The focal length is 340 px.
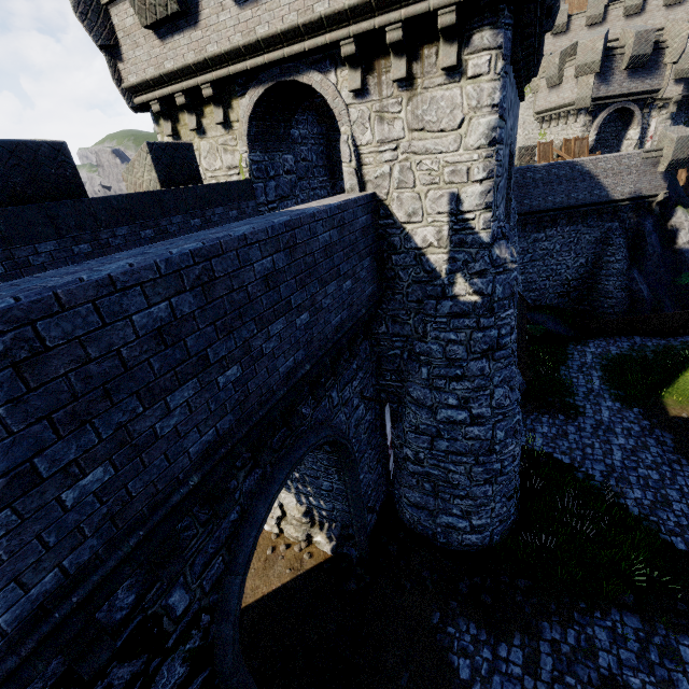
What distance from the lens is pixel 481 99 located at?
6.87m

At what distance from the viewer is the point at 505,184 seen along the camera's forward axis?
973 centimetres

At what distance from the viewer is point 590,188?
2100 centimetres

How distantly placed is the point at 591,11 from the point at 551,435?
43.3 metres

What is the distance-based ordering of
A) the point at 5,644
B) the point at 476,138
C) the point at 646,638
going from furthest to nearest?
the point at 646,638 > the point at 476,138 > the point at 5,644

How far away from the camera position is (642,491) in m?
12.3

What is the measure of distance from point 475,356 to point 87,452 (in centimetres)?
839

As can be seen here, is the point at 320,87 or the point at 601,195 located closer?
the point at 320,87

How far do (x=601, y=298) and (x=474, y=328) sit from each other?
68.4 ft

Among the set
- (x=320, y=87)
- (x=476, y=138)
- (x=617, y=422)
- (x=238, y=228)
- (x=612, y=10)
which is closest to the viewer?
(x=238, y=228)

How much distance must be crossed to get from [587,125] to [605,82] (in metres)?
2.36

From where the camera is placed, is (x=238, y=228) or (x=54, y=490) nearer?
(x=54, y=490)

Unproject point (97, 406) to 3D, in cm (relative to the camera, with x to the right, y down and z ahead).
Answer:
(-225, 56, 313)

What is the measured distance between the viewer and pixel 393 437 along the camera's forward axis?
38.7 ft

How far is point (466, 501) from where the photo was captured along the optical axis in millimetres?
10836

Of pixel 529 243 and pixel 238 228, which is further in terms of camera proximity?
pixel 529 243

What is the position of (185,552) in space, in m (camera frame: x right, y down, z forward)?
(-2.22, 2.92, 4.82)

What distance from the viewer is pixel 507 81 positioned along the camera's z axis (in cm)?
688

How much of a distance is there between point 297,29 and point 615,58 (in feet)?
84.5

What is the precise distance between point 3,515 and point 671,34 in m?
35.9

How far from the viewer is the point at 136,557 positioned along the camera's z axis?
3.71m

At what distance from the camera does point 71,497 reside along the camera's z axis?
3010mm

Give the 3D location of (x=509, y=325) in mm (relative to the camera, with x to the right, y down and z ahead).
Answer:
(4343, -495, 9055)
